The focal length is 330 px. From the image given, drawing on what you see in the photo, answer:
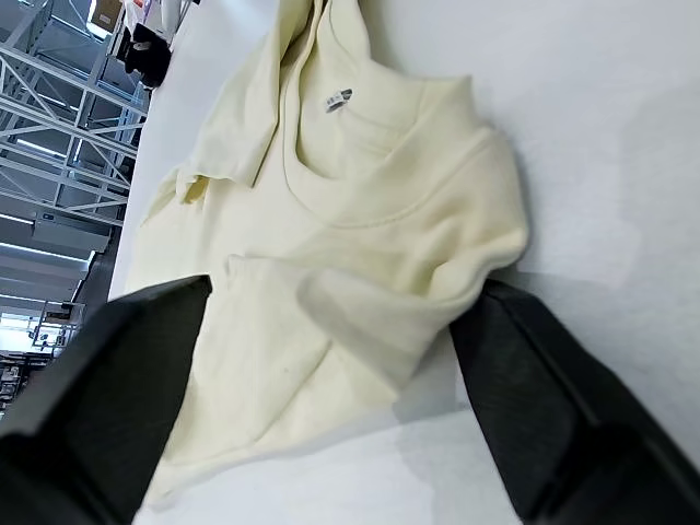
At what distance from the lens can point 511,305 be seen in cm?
6.4

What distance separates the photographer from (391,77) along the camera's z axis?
114 millimetres

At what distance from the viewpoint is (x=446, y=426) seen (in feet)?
0.30

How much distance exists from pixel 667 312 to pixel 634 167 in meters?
0.03

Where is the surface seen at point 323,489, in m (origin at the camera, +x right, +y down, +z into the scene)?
(-0.009, 0.076, 0.118)

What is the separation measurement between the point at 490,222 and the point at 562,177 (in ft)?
0.08

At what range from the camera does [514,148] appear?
3.66 inches

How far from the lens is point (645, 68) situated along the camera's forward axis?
75mm

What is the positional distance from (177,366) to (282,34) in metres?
0.23

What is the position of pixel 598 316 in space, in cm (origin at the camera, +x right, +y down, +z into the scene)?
(5.5, 0.9, 7.3)

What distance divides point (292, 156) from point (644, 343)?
0.507ft

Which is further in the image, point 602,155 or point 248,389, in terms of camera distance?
point 248,389

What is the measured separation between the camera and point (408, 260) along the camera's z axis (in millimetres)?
89

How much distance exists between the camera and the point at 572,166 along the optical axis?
0.08 metres

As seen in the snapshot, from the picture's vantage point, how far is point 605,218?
0.07 metres

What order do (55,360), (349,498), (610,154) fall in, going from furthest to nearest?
(349,498), (610,154), (55,360)

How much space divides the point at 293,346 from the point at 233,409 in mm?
61

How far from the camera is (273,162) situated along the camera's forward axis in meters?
0.19

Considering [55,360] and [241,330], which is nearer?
[55,360]

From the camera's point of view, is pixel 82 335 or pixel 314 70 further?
pixel 314 70

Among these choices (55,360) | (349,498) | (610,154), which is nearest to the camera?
(55,360)

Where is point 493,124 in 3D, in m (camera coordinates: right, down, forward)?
(0.044, -0.047, 0.101)

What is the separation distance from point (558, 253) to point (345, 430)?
88 millimetres
